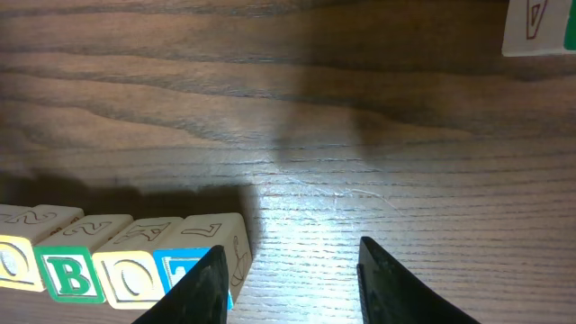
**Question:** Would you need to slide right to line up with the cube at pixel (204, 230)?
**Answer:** Nope

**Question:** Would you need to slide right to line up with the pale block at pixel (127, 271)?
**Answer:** Nope

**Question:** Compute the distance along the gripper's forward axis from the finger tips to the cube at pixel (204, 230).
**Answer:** 29 millimetres

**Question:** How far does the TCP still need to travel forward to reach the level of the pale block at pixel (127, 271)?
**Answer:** 20 millimetres

